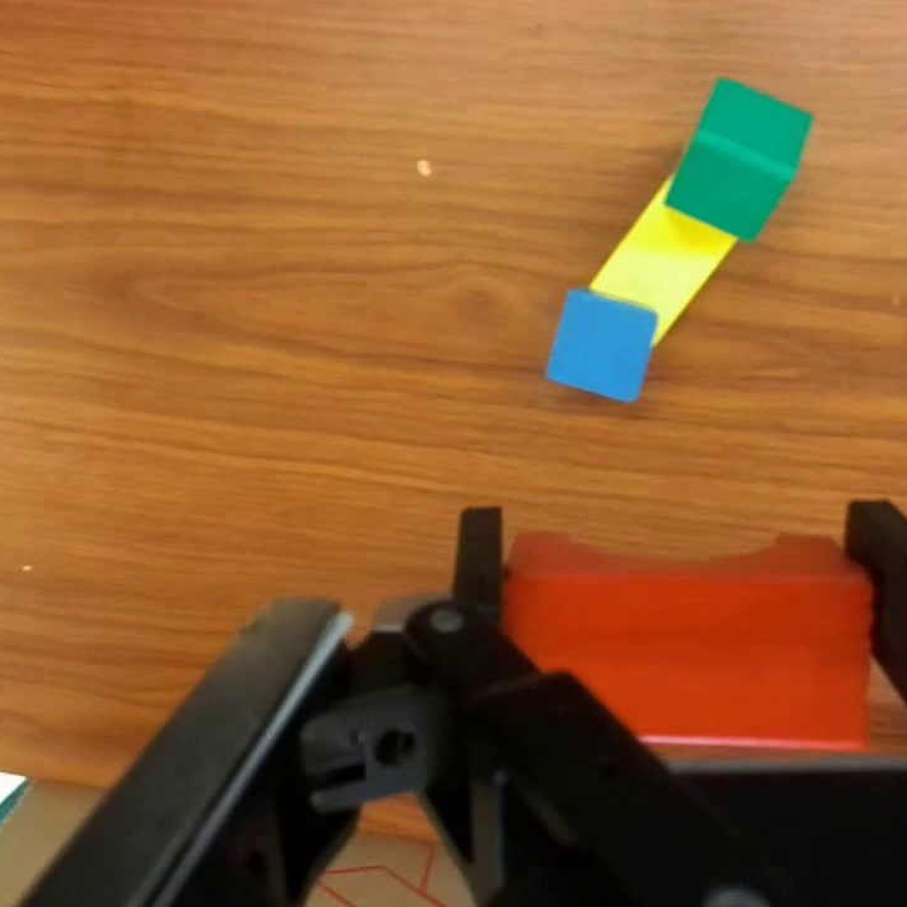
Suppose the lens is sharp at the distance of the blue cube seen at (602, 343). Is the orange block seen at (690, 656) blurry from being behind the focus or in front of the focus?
In front of the focus.
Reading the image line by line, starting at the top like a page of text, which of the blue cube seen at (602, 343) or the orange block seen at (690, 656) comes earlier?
The blue cube.
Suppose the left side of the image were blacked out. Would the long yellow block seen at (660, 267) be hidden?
No.
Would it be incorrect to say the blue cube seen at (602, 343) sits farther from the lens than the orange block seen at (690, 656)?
No.
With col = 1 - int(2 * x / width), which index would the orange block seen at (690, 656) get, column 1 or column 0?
Column 0.
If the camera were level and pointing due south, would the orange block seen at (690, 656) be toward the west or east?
West.
